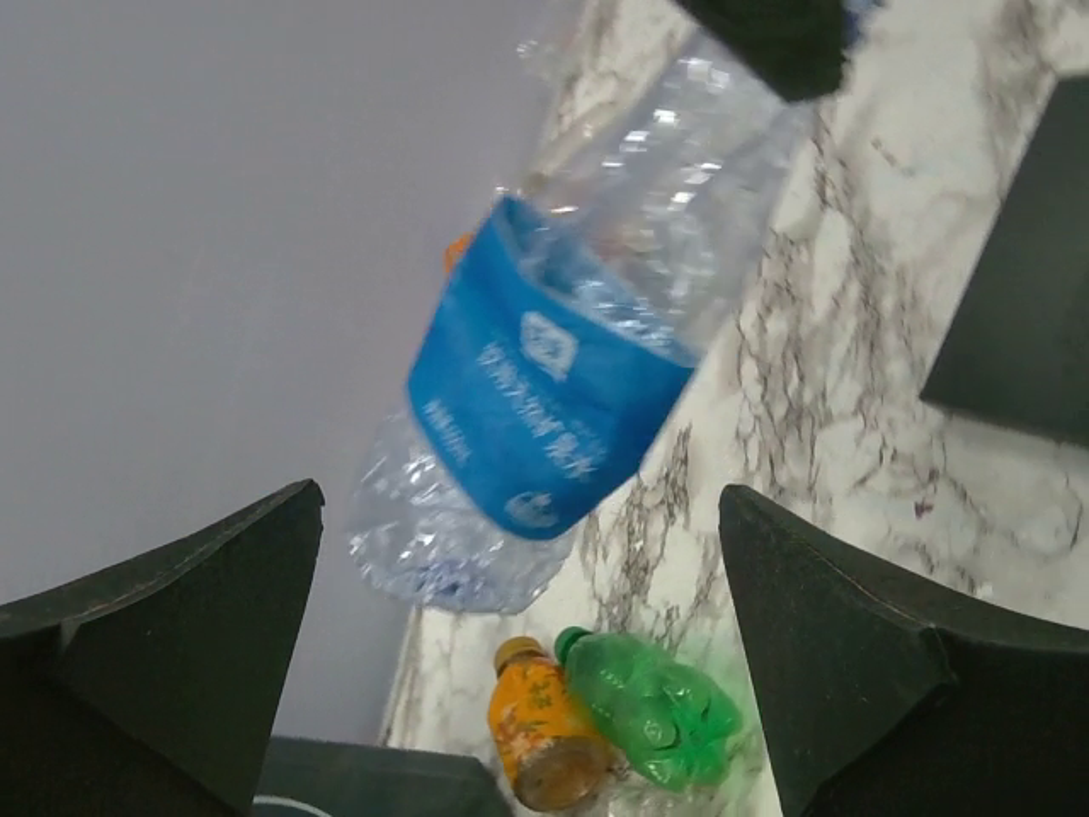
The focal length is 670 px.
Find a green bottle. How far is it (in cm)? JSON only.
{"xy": [659, 710], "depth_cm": 33.5}
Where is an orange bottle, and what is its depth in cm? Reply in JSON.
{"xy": [553, 753], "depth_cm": 40.6}
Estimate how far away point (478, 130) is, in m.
0.754
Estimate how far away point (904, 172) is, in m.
0.378
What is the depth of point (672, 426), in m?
0.477
